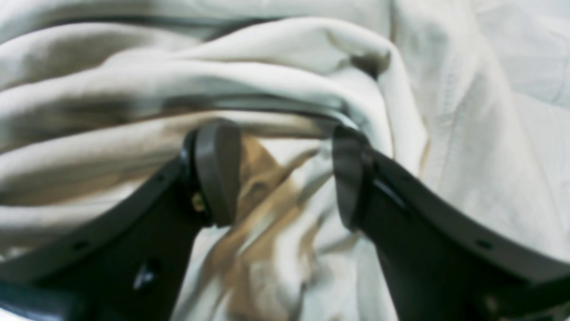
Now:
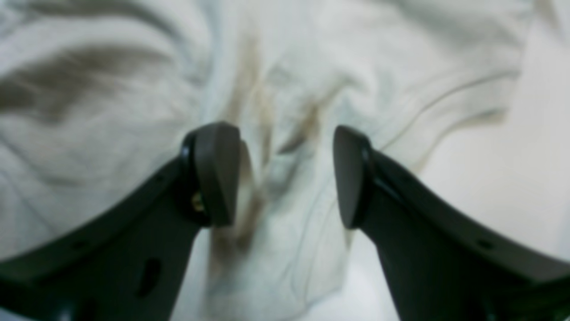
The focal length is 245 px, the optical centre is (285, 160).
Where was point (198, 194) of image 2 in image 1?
on the gripper
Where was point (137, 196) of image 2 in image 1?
on the gripper
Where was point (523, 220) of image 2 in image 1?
hidden
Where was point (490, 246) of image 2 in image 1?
on the gripper
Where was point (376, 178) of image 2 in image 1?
on the gripper
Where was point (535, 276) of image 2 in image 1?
on the gripper
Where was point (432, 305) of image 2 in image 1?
on the gripper
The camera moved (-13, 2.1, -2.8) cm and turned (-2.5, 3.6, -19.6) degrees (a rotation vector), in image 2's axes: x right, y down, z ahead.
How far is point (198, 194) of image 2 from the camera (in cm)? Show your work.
Same point in image 1: it moves with the camera, so can't triangulate
Depth ≈ 8.8 cm
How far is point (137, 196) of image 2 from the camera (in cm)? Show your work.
Same point in image 1: it moves with the camera, so can't triangulate
Depth ≈ 7.2 cm
